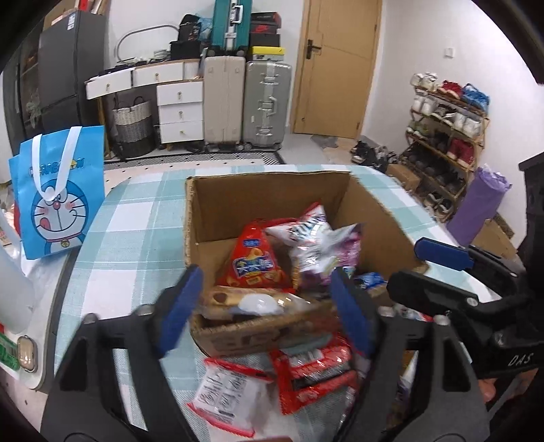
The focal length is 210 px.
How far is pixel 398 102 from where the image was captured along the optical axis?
63.98 inches

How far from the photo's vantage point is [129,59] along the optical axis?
1.139 metres

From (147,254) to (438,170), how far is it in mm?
1773

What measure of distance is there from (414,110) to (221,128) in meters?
1.547

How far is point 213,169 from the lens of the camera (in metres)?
0.437

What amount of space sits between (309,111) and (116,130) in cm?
193.4

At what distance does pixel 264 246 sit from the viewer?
19.2 cm

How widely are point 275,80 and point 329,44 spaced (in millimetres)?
977

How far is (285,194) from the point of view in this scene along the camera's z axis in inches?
9.46

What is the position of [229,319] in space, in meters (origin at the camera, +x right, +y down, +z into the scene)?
(-0.020, 0.060, 0.105)

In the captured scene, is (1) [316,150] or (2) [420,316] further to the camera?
(1) [316,150]

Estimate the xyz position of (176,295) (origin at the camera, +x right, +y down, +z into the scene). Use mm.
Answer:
(-39, 36, 81)

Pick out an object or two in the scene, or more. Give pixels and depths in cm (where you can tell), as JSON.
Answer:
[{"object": "cream cake packet", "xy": [248, 301], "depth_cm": 10.9}, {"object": "open cardboard box", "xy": [269, 187], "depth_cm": 23.0}, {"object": "blue Doraemon bag", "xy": [58, 190]}, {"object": "purple-and-white bag", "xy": [326, 251], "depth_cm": 17.5}, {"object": "red chip bag", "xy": [253, 261], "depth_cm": 18.9}]

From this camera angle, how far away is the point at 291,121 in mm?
2059

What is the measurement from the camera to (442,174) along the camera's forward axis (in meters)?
1.118

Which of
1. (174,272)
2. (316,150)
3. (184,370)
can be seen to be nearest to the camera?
(184,370)

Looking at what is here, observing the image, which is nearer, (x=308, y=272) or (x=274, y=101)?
(x=308, y=272)

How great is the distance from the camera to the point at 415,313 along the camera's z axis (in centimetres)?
15.2
